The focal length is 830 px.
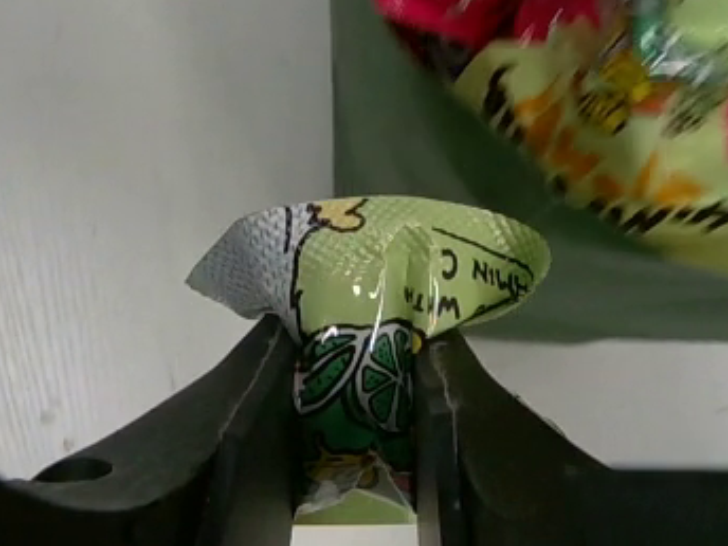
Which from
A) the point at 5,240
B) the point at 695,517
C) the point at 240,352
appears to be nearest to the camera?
the point at 695,517

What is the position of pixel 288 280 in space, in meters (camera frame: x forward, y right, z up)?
(0.127, -0.011, -0.001)

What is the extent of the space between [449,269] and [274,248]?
27 millimetres

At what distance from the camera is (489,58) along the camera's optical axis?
18.5cm

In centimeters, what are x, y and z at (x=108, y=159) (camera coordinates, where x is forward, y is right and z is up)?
(38.8, -11.9, 5.3)

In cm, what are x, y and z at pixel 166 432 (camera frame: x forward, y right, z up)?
(8.9, -2.1, -1.7)

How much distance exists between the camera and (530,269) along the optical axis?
13.4 cm

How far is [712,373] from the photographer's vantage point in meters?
0.438

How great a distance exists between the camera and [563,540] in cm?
3.7

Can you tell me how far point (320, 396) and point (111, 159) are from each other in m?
0.295

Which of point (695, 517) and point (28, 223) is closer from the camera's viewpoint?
point (695, 517)

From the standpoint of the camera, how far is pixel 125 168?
0.389m

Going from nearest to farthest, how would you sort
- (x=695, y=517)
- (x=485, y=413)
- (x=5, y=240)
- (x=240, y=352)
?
(x=695, y=517), (x=485, y=413), (x=240, y=352), (x=5, y=240)

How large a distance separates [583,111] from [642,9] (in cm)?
2.7

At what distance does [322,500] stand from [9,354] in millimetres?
292

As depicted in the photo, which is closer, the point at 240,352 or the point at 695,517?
the point at 695,517

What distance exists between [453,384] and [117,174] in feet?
1.040

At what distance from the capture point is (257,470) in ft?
0.311

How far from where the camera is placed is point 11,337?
1.245 ft

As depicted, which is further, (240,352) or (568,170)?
(568,170)

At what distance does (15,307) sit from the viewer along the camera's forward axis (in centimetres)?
38.0

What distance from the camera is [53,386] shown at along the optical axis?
1.253ft

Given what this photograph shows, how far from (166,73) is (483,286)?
0.302m
